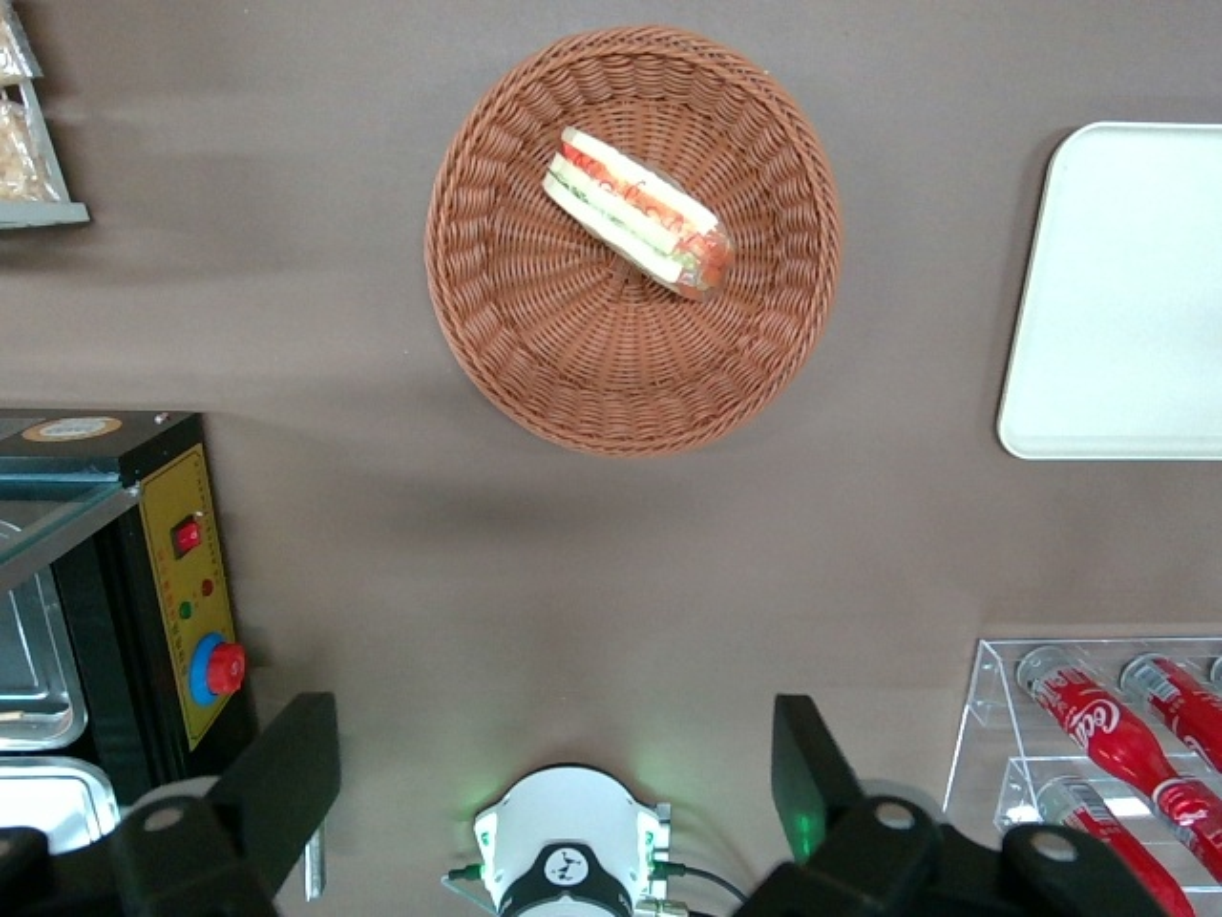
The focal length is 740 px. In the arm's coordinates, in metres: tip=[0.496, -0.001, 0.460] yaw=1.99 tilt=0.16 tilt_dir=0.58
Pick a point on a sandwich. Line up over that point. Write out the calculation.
Sandwich: pixel (636, 211)
Where the gripper would land: (582, 357)
Offset right in the picture ≈ 0.038 m
Offset up in the picture ≈ 0.108 m
Picture right, in the arm's axes = (cos(yaw), sin(yaw)) = (cos(1.99), sin(1.99)) = (-0.407, 0.913)
Picture up, in the arm's axes = (-sin(yaw), cos(yaw)) = (-0.913, -0.407)
Move = offset right × picture right + offset up × picture up = 0.038 × (-0.407, 0.913) + 0.108 × (-0.913, -0.407) = (-0.114, -0.009) m
Target = tip + move = (0.496, -0.001) + (-0.114, -0.009) = (0.382, -0.010) m
Length of the move = √((-0.114)² + (-0.009)²) = 0.114 m
Lined up to begin with (within 0.02 m)? 0.114 ≥ 0.02, so no
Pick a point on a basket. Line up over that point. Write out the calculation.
Basket: pixel (573, 383)
Where the gripper would land: (582, 357)
Offset right in the picture ≈ -0.008 m
Offset up in the picture ≈ -0.021 m
Picture right, in the arm's axes = (cos(yaw), sin(yaw)) = (cos(1.99), sin(1.99)) = (-0.407, 0.913)
Picture up, in the arm's axes = (-sin(yaw), cos(yaw)) = (-0.913, -0.407)
Move = offset right × picture right + offset up × picture up = -0.008 × (-0.407, 0.913) + (-0.021) × (-0.913, -0.407) = (0.022, 0.001) m
Target = tip + move = (0.496, -0.001) + (0.022, 0.001) = (0.518, 0.000) m
Length of the move = √(0.022² + 0.001²) = 0.022 m
Lined up to begin with (within 0.02 m)? 0.022 ≥ 0.02, so no
